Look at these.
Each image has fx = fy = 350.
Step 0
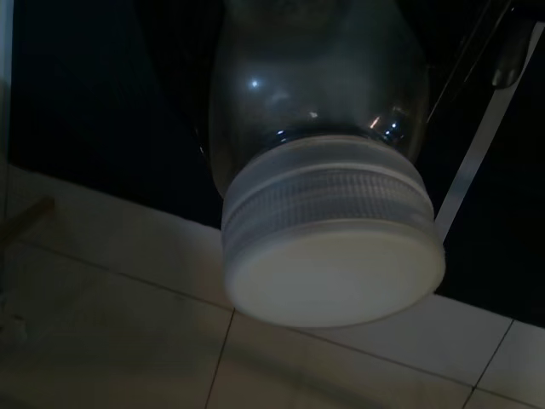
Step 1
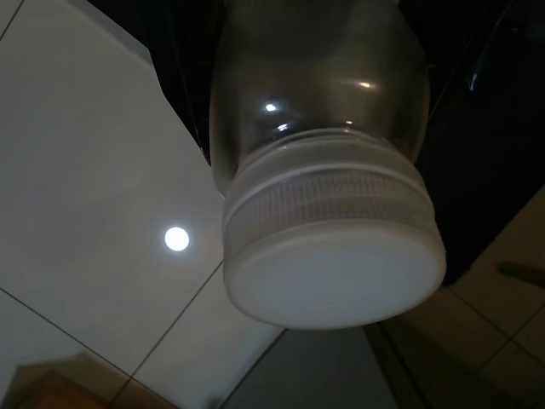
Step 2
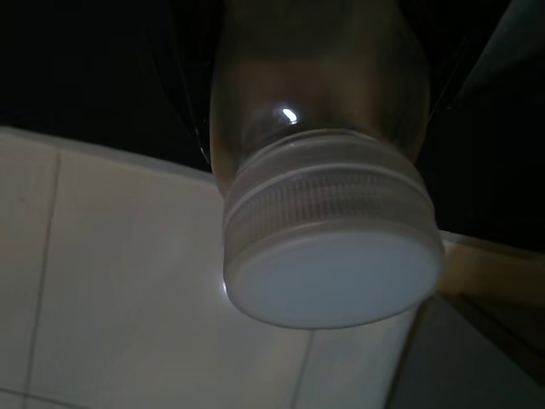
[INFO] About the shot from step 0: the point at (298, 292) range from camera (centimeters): 6.5
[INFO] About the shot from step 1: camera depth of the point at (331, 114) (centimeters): 6.5
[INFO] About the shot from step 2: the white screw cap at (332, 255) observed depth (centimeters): 6.2
